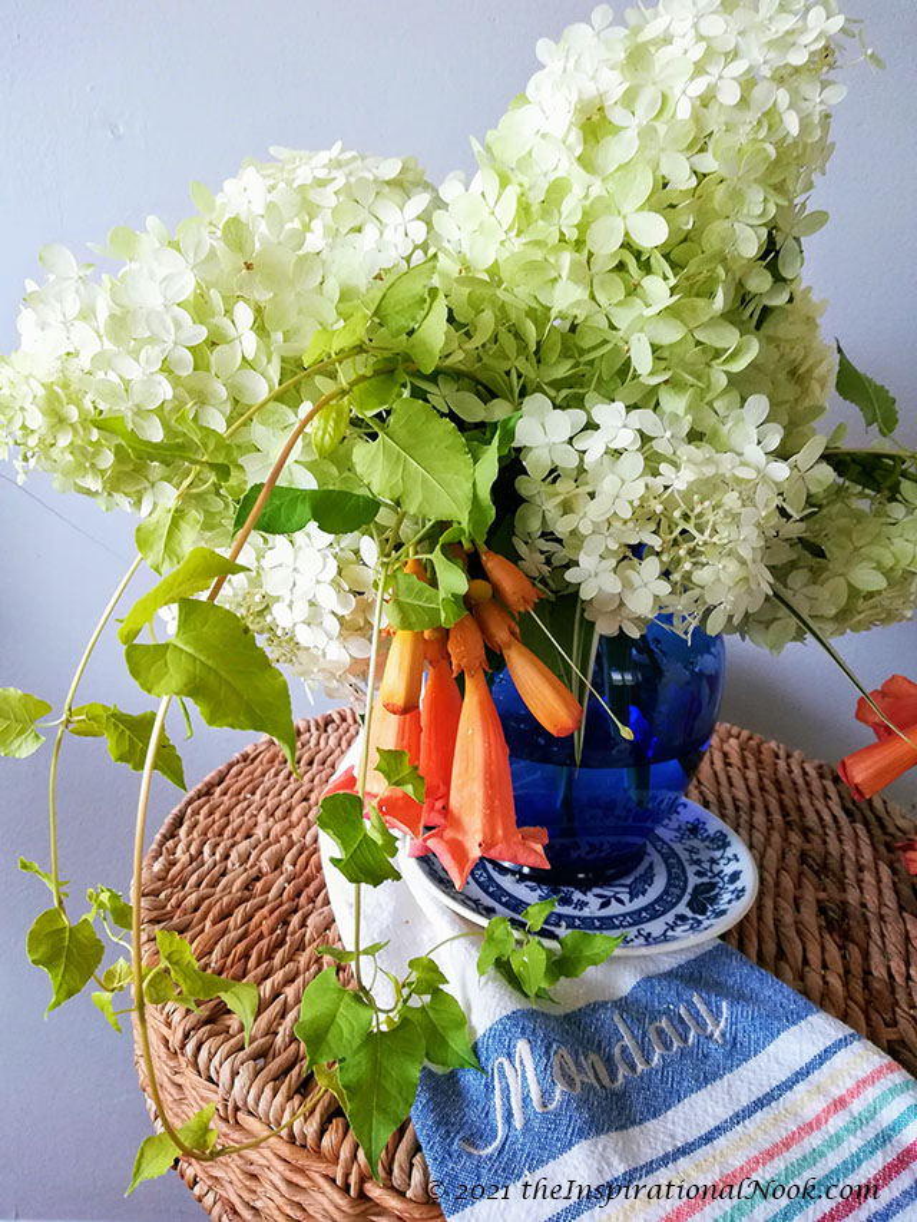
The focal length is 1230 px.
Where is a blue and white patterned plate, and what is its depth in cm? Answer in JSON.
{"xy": [628, 906], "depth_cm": 59.5}
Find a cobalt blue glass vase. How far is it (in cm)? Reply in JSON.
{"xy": [611, 764], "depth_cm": 56.4}
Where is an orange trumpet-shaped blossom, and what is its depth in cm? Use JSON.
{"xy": [482, 795], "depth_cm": 46.1}
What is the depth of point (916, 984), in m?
0.604
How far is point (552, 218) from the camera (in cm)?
45.0
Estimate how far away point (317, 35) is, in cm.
74.8
